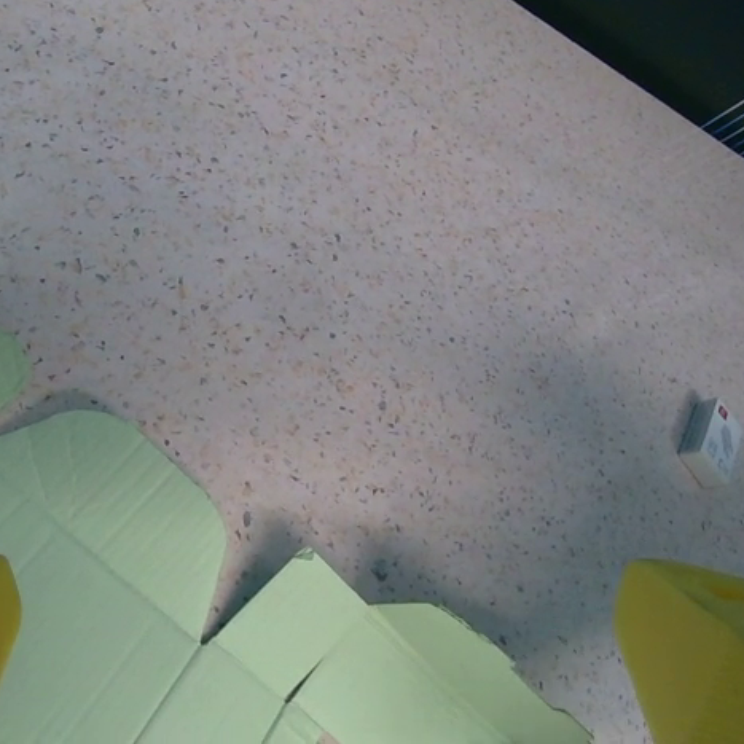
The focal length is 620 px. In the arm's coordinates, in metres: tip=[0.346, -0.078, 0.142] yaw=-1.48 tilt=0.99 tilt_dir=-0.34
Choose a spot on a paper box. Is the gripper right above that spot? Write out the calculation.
Paper box: pixel (112, 540)
Spot straight below the gripper: (95, 601)
Error right in the image ≈ 0.003 m
Error up in the image ≈ 0.019 m
Image right, in the arm's axes = (cos(yaw), sin(yaw)) = (cos(-1.48), sin(-1.48)) = (0.091, -0.996)
Image up, in the arm's axes = (-sin(yaw), cos(yaw)) = (0.996, 0.091)
Move = error right × image right + error up × image up = 0.003 × (0.091, -0.996) + 0.019 × (0.996, 0.091) = (0.019, -0.001) m
Target = tip + move = (0.346, -0.078) + (0.019, -0.001) = (0.365, -0.079) m
Distance to move = √(0.019² + (-0.001)²) = 0.019 m
Lined up (within 0.02 m)? 0.019 < 0.02, so yes
